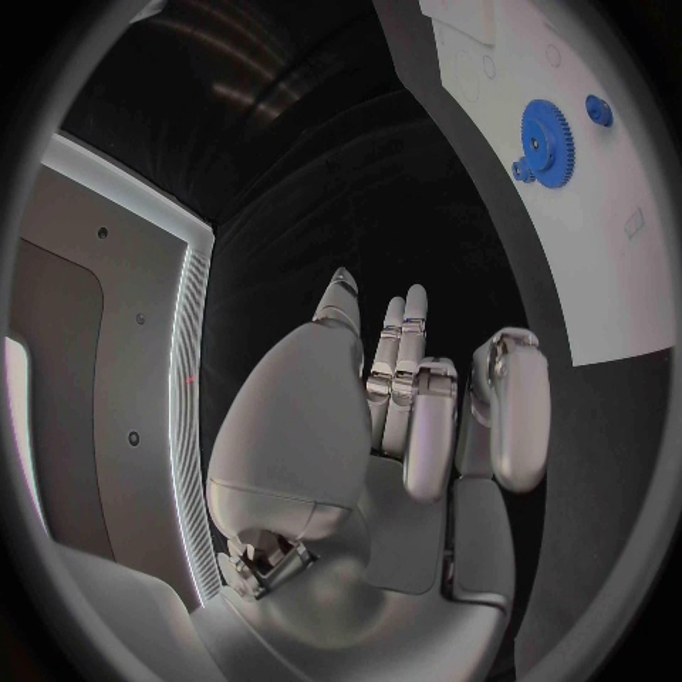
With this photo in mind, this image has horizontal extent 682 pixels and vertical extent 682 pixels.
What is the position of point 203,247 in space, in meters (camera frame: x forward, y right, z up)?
(1.366, -1.224, 0.659)

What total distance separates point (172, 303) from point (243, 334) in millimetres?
838

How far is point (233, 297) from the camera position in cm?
103.7

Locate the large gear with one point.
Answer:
(544, 135)

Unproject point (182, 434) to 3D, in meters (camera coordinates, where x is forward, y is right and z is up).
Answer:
(1.048, -1.154, -0.525)

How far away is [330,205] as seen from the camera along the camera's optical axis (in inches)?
27.96

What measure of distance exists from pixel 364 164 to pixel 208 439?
4.951ft

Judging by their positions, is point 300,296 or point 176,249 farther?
point 176,249

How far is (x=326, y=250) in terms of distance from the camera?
2.231 feet

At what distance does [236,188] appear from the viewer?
1.204m

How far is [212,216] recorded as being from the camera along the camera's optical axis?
137.5 centimetres

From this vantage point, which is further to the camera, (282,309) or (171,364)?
(171,364)

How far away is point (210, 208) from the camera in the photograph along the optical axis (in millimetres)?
1299

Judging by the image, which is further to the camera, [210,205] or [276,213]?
[210,205]

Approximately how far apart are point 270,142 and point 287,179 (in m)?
0.344

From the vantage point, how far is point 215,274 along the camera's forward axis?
4.220ft

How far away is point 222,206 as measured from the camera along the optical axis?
51.92 inches

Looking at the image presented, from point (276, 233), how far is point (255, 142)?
2.157ft
